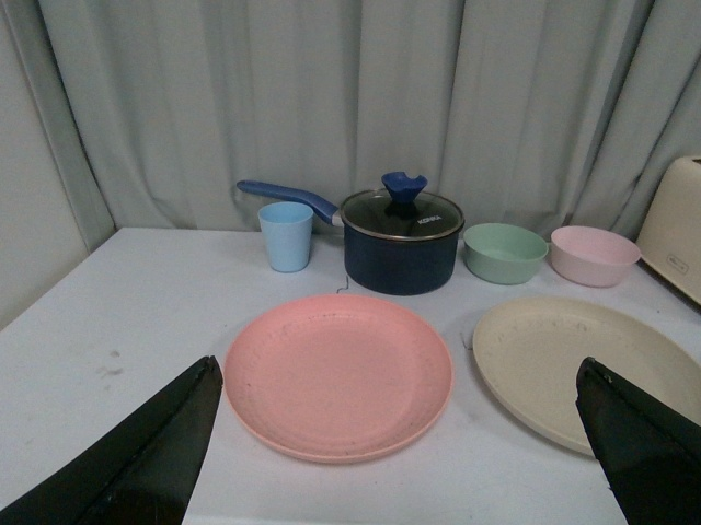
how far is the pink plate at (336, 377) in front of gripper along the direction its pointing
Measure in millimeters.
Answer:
about 257 mm
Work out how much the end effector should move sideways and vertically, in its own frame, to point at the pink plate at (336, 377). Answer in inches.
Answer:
0.9 in left; 10.0 in down
